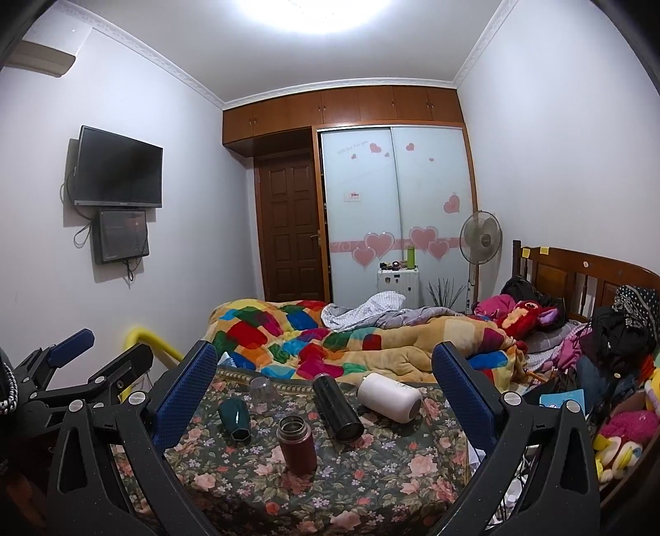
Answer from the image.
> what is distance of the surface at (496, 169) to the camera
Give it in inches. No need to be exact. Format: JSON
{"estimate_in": 62}
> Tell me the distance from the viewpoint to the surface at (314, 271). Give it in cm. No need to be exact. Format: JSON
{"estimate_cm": 306}
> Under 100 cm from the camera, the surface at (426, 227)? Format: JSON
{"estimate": false}
